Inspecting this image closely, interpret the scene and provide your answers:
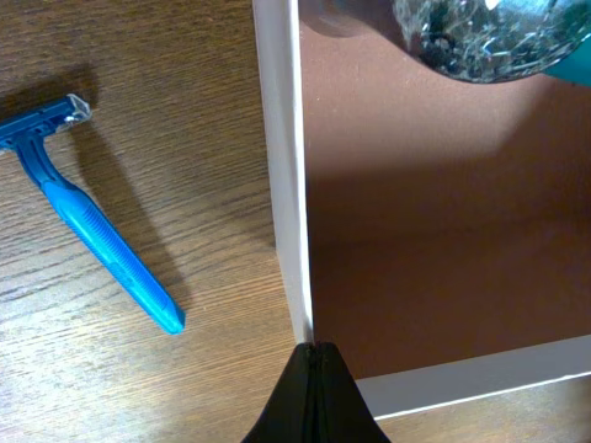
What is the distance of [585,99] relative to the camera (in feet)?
0.57

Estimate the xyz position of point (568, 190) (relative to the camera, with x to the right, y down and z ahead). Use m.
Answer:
(0.139, -0.016, 0.194)

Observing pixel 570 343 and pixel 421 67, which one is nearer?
pixel 570 343

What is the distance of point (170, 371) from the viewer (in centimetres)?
22.2

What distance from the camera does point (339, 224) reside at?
0.603 feet

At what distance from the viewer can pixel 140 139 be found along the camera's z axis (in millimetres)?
159

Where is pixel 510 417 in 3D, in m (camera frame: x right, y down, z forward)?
(0.171, 0.156, 0.305)

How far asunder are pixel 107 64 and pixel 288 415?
0.14 metres

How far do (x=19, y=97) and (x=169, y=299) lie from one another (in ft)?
0.33

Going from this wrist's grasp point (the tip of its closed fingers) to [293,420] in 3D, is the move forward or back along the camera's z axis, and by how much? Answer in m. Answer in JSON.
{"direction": "back", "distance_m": 0.035}

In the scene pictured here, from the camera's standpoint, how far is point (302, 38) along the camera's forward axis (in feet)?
0.48

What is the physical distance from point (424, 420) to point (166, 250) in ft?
0.74

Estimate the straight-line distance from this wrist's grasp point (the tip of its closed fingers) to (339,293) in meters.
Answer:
0.07

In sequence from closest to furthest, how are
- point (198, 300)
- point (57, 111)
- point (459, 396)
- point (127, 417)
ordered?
point (459, 396)
point (57, 111)
point (198, 300)
point (127, 417)

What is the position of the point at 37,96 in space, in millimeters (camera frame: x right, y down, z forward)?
(-91, -44, 146)

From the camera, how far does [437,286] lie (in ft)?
0.52

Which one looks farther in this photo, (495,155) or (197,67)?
(495,155)

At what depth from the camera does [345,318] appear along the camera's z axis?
0.15 meters

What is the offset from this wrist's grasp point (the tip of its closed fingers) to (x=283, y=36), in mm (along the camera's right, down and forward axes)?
(-7, -71, -14)

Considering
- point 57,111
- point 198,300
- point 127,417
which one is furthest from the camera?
point 127,417

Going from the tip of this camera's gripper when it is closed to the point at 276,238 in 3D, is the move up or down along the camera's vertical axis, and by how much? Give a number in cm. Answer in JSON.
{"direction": "up", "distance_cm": 2.6}

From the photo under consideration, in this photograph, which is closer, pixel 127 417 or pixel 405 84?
pixel 405 84

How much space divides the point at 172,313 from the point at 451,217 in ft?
0.46

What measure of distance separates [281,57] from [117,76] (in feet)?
0.28

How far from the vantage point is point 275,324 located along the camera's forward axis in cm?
21.7

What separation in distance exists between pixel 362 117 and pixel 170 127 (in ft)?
0.25

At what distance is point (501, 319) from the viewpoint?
0.14 metres
